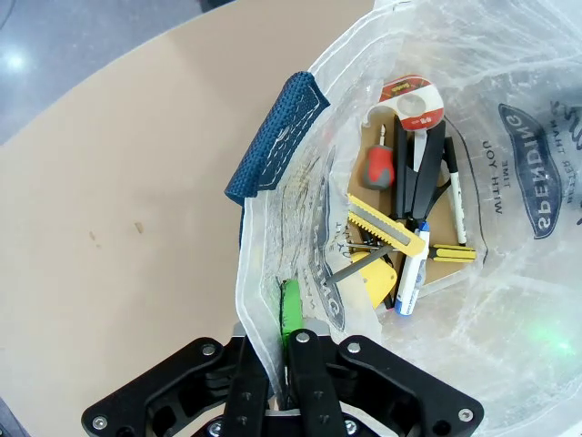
Question: How far from the camera would you say the point at (476, 418) is?
Answer: About 6.7 centimeters

Question: how far away is the point at (356, 169) from the camera in this shot
Answer: About 34.4 centimeters

Question: How far is the point at (85, 96) from where the picture was taken?
Answer: About 31.2 centimeters

Question: What's the distance from my viewpoint to the point at (374, 186)?
Answer: About 33.3 centimeters

Question: Distance of the point at (129, 343) from the lens?
Answer: About 33.2 centimeters

